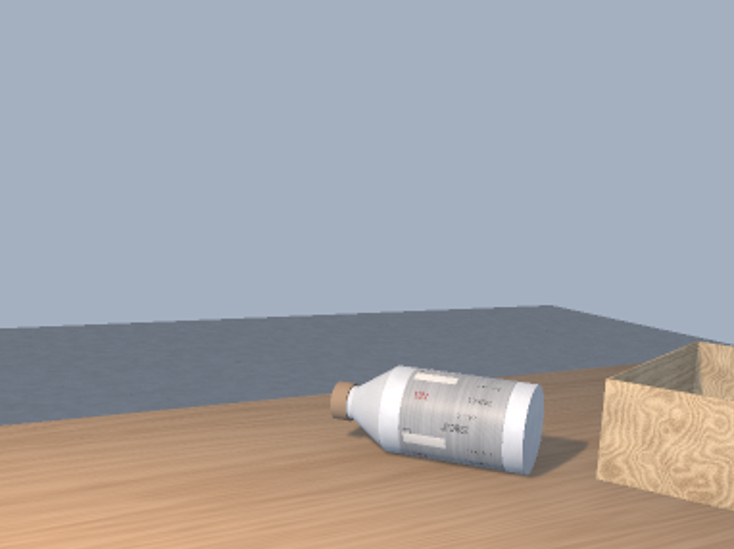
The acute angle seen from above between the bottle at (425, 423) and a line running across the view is 23°.
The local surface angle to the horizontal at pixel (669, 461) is 90°.
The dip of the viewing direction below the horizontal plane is 6°.
